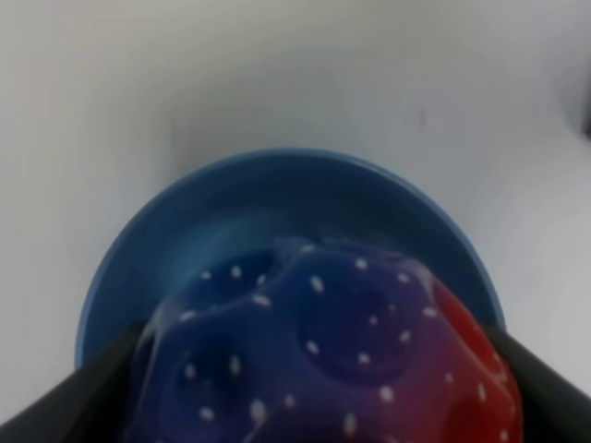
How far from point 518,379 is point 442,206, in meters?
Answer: 0.119m
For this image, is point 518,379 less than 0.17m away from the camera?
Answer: Yes
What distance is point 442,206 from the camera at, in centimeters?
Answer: 20.0cm
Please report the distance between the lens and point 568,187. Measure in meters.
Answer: 0.201m
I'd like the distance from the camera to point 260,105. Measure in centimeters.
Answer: 20.6cm
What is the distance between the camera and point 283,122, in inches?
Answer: 8.1in
